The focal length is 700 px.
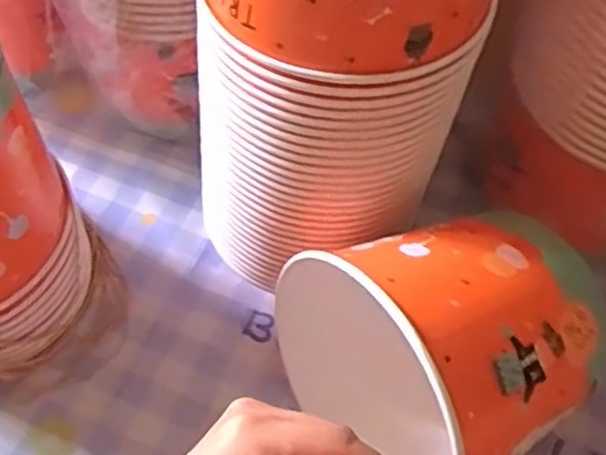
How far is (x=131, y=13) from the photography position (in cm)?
47.0

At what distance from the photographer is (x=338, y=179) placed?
17.14 inches

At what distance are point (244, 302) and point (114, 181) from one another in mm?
158

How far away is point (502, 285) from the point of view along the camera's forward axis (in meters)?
0.388

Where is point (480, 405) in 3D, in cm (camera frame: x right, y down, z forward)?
(8.5, 8.6, 35.8)

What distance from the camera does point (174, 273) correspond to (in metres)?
0.531

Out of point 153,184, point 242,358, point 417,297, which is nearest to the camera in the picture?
point 417,297

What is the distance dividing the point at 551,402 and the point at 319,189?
170mm

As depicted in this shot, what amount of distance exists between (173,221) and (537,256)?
27.4 cm

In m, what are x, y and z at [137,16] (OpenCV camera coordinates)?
(-0.115, -0.146, 0.473)

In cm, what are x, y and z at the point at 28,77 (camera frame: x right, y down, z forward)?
(-23.8, -13.0, 58.3)

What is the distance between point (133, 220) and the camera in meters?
0.558

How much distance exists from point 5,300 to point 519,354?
298mm

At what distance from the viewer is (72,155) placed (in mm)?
604

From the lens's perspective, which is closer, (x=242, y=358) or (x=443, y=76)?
(x=443, y=76)

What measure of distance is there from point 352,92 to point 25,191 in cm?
19.3

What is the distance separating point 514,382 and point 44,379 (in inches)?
11.92

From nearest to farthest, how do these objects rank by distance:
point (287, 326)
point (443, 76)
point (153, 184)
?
point (443, 76) < point (287, 326) < point (153, 184)

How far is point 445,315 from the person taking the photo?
361 mm

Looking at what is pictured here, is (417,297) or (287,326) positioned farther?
(287,326)

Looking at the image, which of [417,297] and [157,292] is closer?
[417,297]

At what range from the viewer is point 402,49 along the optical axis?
348 mm

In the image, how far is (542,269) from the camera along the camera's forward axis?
0.408 metres
